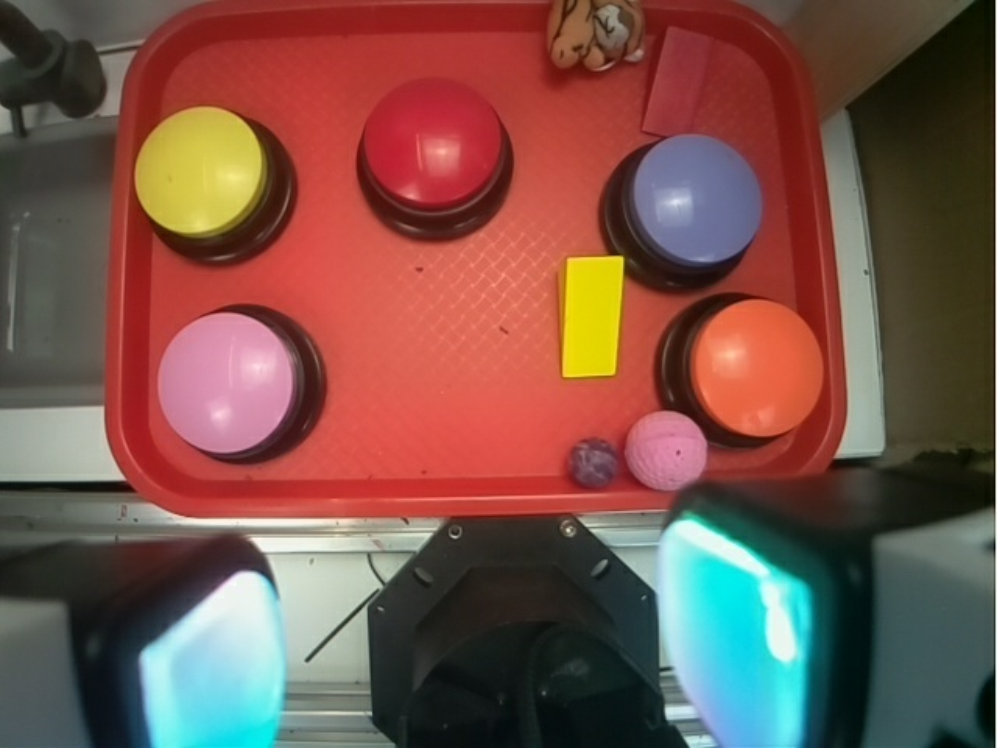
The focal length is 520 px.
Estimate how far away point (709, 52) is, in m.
0.29
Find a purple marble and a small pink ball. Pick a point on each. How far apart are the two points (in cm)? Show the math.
Purple marble: at (594, 462), depth: about 26.1 cm
Small pink ball: at (665, 452), depth: about 24.8 cm
Offset in the image plane: about 3.3 cm
Depth offset = 26.1 - 24.8 = 1.3 cm
Total distance = sqrt(offset in the image plane^2 + depth offset^2) = sqrt(3.3^2 + 1.3^2) = 3.5 cm
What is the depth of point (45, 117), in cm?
29.2
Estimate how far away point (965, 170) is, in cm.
23.4
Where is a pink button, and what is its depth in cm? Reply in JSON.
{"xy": [229, 381], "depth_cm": 24.5}
